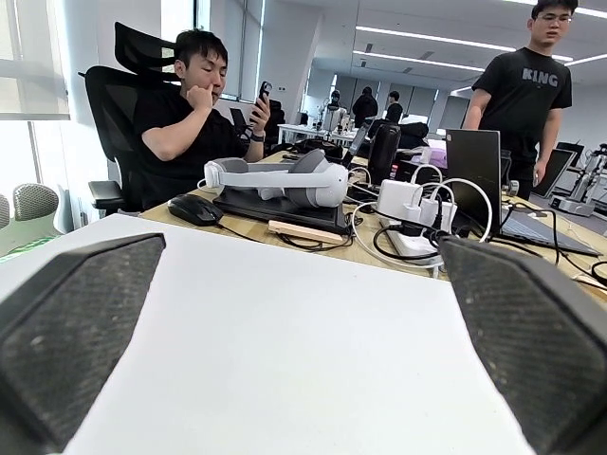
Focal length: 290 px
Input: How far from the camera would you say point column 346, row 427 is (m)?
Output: 0.206 m
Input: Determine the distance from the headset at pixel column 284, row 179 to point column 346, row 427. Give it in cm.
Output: 41.7 cm
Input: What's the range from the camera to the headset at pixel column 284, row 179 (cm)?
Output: 53.9 cm
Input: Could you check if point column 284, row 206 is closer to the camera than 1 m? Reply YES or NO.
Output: YES
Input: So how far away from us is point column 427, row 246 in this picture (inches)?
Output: 19.1 in
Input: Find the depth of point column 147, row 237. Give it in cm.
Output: 8.5 cm
